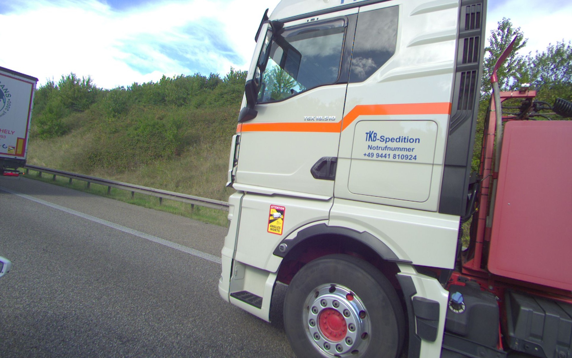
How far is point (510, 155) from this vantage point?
2.30 m

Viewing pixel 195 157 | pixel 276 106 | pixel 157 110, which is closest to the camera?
pixel 276 106

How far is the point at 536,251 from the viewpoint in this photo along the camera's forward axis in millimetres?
1978

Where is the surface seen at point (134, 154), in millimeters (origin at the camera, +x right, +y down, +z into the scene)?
(-11569, -2394, 22285)

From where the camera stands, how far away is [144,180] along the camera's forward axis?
1881 cm

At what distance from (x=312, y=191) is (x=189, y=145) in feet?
72.4

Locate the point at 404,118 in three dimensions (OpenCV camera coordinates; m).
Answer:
(0.87, -0.49, 2.20)

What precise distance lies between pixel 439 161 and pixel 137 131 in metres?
25.9

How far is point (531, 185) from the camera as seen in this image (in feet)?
6.66

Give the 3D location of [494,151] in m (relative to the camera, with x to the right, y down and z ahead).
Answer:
(1.72, -0.29, 2.44)

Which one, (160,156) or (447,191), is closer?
(447,191)

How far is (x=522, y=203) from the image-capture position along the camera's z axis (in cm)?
204

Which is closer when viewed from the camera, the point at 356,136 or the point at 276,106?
the point at 356,136

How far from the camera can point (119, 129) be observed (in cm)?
3023

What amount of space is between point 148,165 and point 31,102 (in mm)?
11205

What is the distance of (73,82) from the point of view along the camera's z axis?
47.4 metres

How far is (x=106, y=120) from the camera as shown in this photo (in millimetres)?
35072

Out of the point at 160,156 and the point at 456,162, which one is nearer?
the point at 456,162

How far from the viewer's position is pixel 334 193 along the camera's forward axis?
244cm

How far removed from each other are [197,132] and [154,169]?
19.7 feet

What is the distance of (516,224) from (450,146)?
711 mm

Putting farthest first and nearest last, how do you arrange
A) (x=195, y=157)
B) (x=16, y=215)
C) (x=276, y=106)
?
(x=195, y=157) > (x=16, y=215) > (x=276, y=106)

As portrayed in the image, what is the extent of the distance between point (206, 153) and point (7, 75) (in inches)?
491
